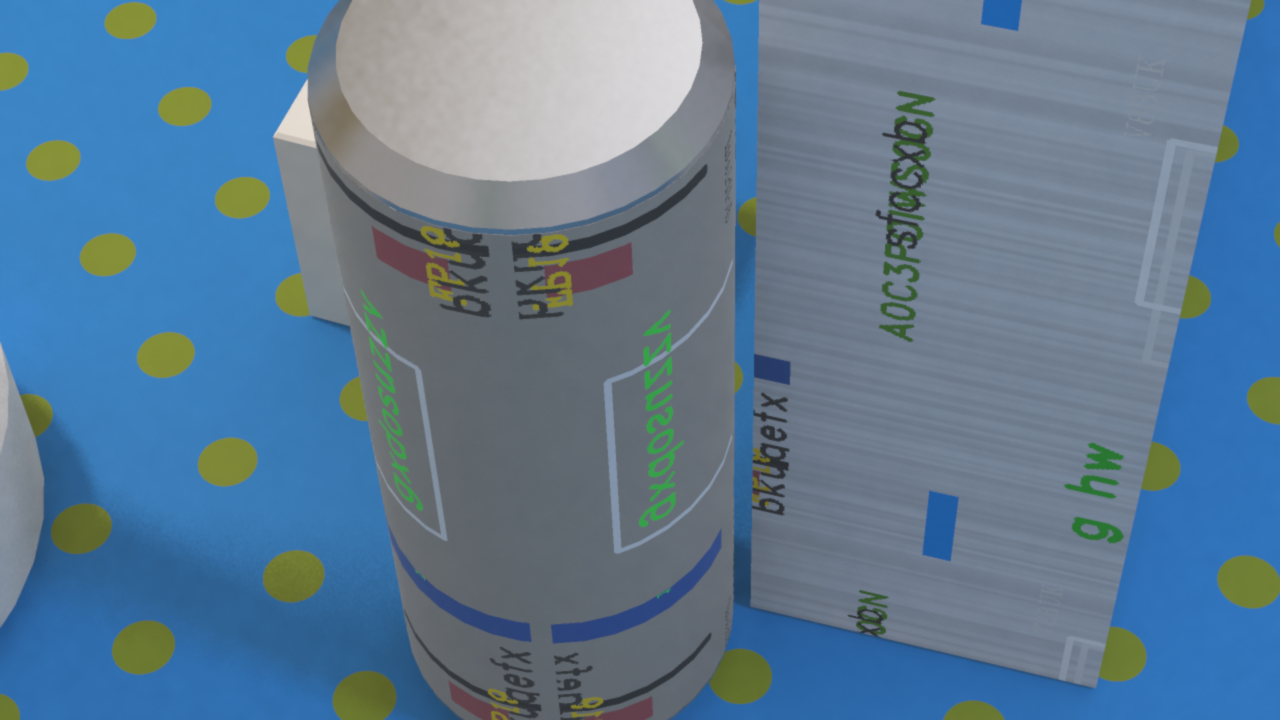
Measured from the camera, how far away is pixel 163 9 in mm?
509

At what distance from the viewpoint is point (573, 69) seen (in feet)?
1.019

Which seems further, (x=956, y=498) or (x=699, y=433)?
(x=956, y=498)

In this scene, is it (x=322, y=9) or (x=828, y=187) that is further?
(x=322, y=9)

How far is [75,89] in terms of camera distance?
0.496m

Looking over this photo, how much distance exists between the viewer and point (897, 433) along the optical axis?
0.371m

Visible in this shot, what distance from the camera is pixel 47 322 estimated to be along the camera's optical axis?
0.461 m

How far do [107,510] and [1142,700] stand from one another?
0.175 metres

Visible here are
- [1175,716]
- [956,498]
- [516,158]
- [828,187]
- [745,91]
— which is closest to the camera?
[516,158]

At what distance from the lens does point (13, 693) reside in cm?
41.4

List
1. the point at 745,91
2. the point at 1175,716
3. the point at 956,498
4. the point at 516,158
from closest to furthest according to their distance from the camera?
1. the point at 516,158
2. the point at 956,498
3. the point at 1175,716
4. the point at 745,91

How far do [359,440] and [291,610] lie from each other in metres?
0.036

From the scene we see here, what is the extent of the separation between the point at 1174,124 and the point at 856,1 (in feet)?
0.134

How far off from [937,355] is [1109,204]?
42 millimetres

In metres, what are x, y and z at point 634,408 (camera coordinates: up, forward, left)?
(-0.006, 0.334, 0.001)

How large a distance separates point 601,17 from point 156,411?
0.163 m

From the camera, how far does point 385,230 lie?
30.9cm

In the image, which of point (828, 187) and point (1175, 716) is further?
point (1175, 716)

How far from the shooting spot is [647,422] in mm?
338

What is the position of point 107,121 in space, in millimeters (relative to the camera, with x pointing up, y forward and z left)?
(46, 491, 102)

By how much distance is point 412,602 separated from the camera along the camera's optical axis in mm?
389

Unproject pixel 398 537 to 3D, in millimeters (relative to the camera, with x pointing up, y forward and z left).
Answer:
(-26, 376, 35)

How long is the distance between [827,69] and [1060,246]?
4.0 cm
